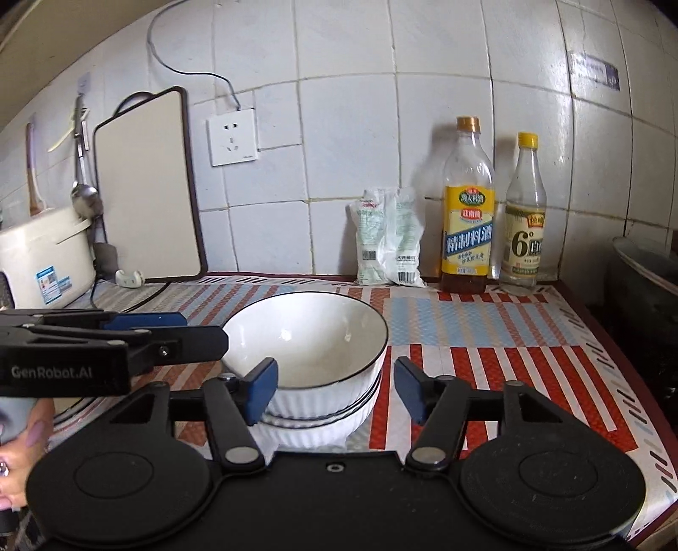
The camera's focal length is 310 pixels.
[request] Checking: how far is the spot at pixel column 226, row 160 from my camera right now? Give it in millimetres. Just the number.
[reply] 489
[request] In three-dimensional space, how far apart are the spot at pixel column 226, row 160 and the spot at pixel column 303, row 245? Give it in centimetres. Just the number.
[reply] 20.5
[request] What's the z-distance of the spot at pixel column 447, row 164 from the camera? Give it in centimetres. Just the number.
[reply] 40.9
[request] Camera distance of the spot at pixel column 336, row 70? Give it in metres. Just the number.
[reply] 0.401
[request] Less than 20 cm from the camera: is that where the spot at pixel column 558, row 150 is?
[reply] nope
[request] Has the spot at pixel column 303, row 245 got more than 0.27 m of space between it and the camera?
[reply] yep
